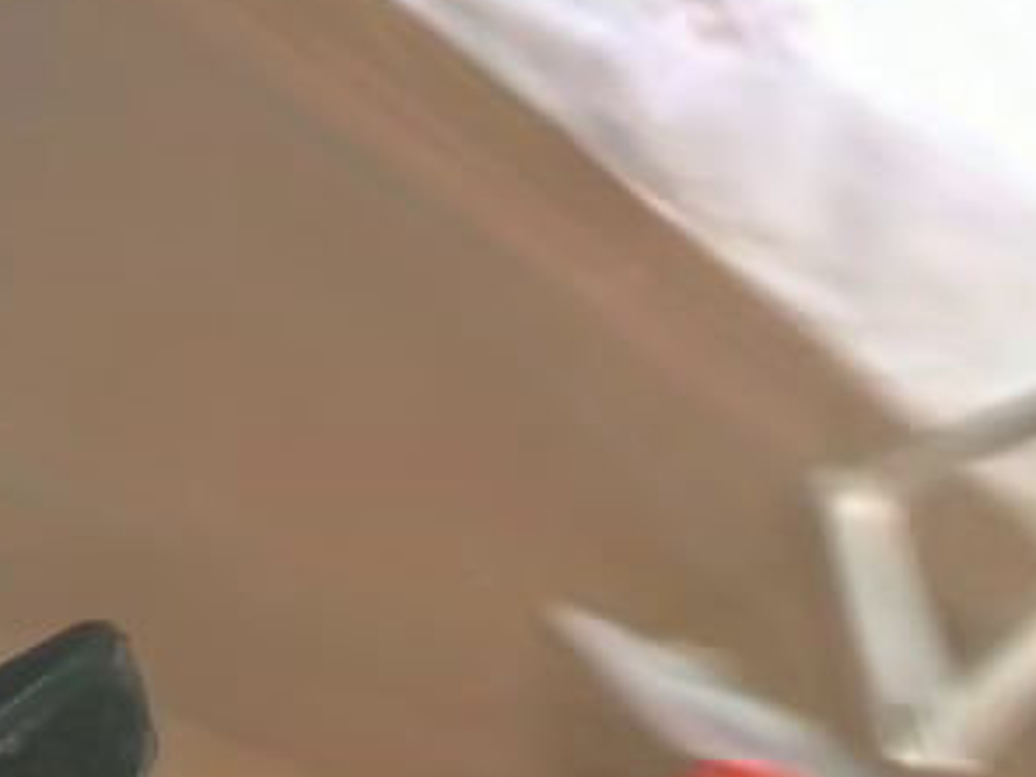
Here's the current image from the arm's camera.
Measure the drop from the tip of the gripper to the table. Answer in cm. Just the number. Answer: 18
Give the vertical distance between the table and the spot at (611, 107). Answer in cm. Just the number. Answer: 3
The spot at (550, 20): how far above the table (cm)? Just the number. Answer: 4
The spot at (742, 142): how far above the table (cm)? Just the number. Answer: 6
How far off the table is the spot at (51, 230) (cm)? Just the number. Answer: 0
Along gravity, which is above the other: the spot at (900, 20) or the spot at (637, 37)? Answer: spot at (900, 20)
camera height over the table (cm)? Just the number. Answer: 23
